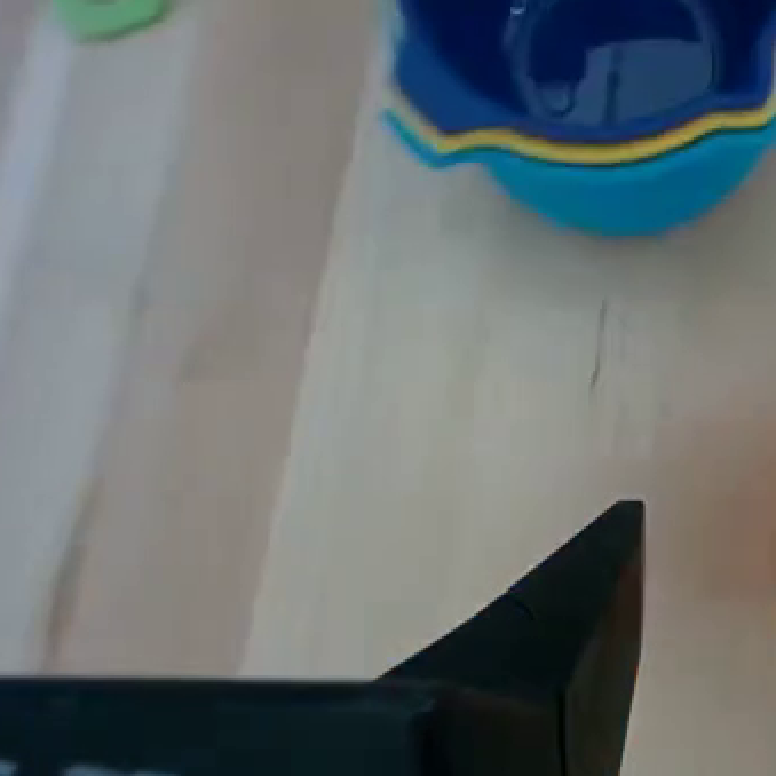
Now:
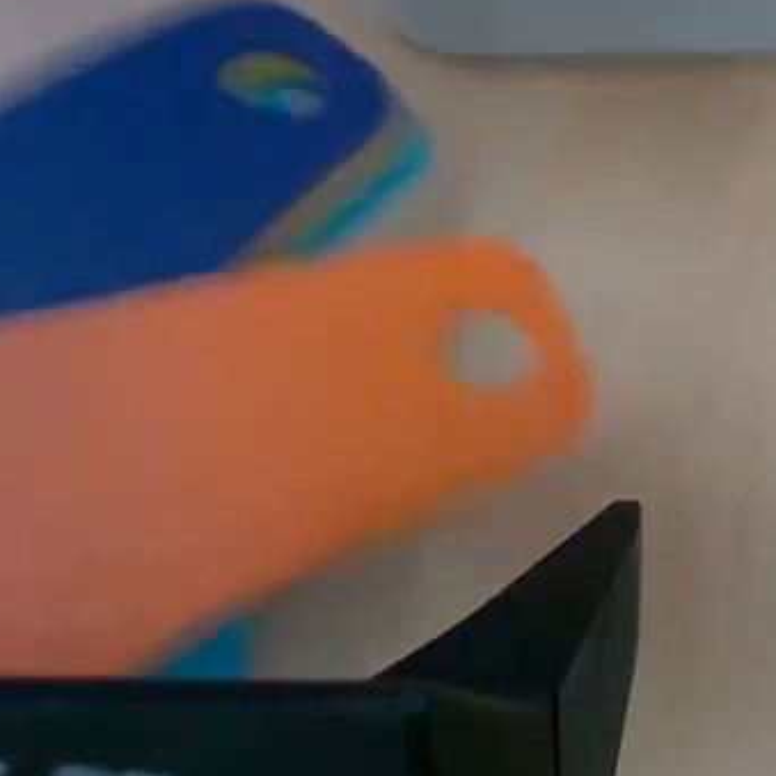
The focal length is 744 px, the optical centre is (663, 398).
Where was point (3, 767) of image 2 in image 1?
on the gripper
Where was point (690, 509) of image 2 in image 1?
out of view
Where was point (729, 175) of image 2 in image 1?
out of view
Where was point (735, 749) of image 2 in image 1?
out of view
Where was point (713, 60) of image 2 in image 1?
out of view
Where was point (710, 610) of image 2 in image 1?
out of view
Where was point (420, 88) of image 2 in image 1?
out of view
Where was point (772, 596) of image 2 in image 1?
out of view
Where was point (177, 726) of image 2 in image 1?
on the gripper
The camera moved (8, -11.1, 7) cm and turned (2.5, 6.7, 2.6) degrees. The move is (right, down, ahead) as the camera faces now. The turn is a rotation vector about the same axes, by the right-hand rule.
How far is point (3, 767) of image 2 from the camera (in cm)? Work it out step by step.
In image 1: it moves with the camera, so can't triangulate
Depth ≈ 3.6 cm
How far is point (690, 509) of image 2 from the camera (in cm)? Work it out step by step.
In image 1: out of view, so can't triangulate
Depth ≈ 13.7 cm
